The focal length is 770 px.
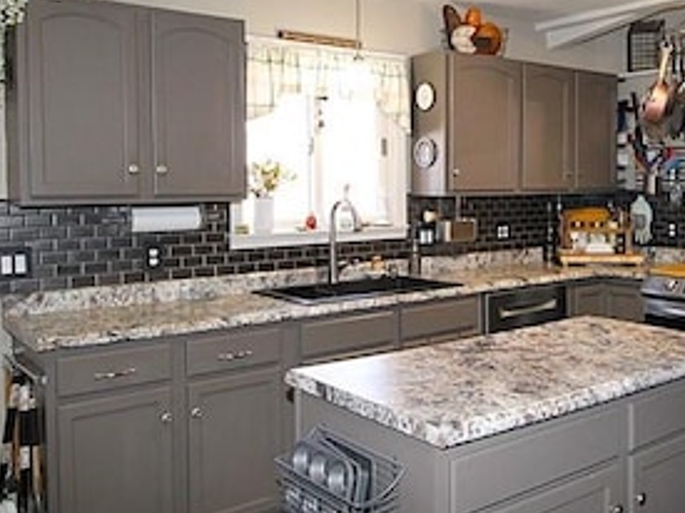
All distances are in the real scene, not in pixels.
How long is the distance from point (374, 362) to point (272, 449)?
1.22 metres

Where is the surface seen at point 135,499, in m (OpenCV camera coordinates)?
(-0.73, 0.88, 3.06)

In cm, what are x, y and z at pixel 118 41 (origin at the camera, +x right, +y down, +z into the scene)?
(-87, -87, 323)

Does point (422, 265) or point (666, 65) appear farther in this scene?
point (422, 265)

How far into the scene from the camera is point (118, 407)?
2987 millimetres

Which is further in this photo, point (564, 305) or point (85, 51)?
point (564, 305)

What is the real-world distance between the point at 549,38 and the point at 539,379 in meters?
3.51

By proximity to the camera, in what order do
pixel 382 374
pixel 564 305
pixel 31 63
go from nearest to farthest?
pixel 382 374
pixel 31 63
pixel 564 305

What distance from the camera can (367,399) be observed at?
1.89m

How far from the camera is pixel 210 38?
343cm

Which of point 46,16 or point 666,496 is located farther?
point 46,16

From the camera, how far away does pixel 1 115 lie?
3333mm

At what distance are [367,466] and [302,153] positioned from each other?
2.50 m

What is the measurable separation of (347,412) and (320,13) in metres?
2.64

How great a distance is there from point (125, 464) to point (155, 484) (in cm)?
14

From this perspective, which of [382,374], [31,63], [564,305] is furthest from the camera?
[564,305]

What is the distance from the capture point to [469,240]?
4619 millimetres

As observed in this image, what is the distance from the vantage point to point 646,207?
16.1 feet

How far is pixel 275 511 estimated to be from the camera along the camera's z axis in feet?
11.0

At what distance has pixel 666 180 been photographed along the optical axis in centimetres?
480

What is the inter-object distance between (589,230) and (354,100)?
1727mm

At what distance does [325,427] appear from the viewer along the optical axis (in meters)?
2.11

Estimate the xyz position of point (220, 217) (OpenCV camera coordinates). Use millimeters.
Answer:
(-554, -191, 3820)
